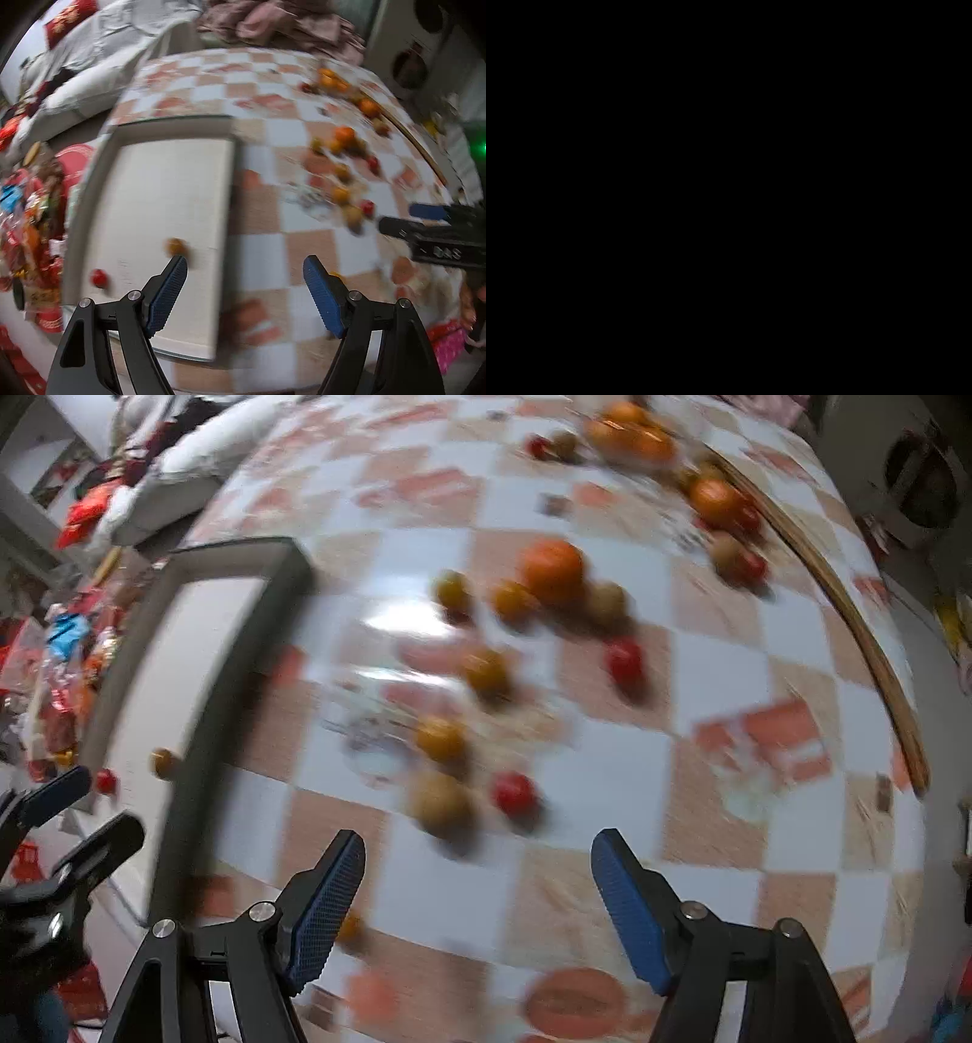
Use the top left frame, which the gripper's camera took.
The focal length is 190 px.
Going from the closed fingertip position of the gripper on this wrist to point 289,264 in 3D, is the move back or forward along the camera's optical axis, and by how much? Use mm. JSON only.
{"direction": "forward", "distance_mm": 66}

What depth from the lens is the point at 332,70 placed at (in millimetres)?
349

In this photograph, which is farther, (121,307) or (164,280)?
(164,280)

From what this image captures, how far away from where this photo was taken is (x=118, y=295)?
0.17 m

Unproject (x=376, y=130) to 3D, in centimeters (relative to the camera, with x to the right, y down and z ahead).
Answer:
(26.3, -15.4, 28.4)

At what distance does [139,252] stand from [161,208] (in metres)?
0.06

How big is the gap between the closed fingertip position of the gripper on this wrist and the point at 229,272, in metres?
0.07

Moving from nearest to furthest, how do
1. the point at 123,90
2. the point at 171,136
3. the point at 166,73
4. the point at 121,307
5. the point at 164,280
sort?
the point at 121,307
the point at 164,280
the point at 171,136
the point at 166,73
the point at 123,90

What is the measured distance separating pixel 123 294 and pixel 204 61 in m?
0.54

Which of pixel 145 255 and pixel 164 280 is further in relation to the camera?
pixel 145 255

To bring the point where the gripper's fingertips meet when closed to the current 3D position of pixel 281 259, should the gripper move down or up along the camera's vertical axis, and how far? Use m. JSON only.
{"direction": "down", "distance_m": 0.023}

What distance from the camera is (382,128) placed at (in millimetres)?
276

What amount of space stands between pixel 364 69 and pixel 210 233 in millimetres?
727

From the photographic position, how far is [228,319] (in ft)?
0.56

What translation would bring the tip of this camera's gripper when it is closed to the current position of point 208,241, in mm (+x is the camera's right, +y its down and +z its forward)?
(-40, 3, 70)

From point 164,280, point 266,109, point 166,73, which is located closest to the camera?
point 164,280

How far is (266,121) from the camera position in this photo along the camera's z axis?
28.2cm

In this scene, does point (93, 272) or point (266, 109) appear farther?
point (266, 109)

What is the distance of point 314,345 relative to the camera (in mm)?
154

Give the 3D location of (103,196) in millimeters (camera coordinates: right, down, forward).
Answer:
(-210, -16, 221)

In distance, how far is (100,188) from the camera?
0.23 metres

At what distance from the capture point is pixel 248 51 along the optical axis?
1.321ft

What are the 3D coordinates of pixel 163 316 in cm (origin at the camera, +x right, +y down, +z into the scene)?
(-3.8, 5.1, 7.1)

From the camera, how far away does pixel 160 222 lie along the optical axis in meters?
0.21

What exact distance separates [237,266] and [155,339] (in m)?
0.13

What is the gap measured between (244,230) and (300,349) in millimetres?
151

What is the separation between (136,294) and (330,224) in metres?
0.21
